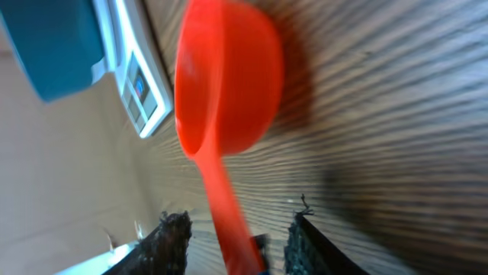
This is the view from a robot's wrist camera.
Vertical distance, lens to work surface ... 0.07 m
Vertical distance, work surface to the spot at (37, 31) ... 0.09 m
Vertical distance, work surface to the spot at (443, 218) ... 0.00 m
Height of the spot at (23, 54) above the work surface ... 0.10 m
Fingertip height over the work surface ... 0.03 m
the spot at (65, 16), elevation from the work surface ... 0.07 m
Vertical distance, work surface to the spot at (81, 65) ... 0.06 m
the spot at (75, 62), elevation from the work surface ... 0.07 m
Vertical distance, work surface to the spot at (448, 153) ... 0.00 m
